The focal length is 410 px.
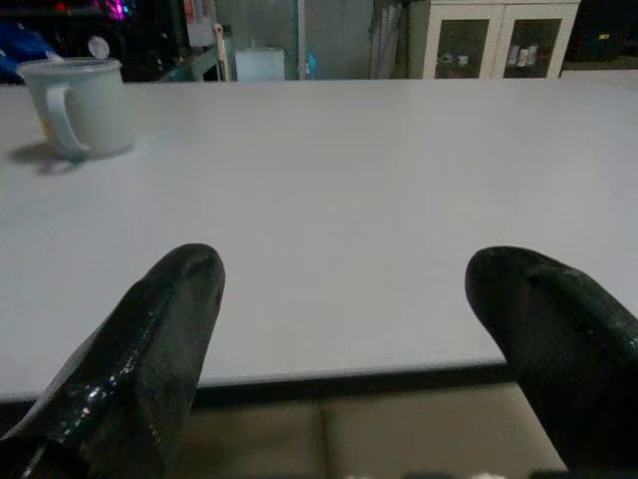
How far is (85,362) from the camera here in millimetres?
59

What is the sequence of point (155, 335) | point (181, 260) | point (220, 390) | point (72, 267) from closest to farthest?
1. point (155, 335)
2. point (181, 260)
3. point (220, 390)
4. point (72, 267)

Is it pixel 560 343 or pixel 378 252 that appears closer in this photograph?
pixel 560 343

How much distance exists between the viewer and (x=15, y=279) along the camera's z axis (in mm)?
220

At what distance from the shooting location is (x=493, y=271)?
0.093 metres

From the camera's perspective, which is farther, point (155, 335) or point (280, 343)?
point (280, 343)

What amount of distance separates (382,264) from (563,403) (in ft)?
0.529

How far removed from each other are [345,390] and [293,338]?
0.032m

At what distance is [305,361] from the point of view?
0.174 meters

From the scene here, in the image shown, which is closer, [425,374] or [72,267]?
[425,374]

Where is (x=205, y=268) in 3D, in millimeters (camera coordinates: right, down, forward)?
(-26, 8, 92)

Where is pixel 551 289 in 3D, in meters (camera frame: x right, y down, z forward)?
(0.043, 0.010, 0.074)

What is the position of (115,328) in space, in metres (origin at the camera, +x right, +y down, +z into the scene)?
(-0.032, 0.015, 0.064)

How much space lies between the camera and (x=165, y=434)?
0.220ft

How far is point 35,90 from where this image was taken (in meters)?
0.356

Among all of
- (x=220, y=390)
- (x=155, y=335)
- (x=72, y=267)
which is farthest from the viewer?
(x=72, y=267)

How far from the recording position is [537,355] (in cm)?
7.8

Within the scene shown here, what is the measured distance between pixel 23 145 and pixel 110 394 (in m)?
0.481

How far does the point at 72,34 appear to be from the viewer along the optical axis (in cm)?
99.7

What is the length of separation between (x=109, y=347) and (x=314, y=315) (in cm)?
14.2

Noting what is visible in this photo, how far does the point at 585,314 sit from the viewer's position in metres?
0.067

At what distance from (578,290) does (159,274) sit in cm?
7.7
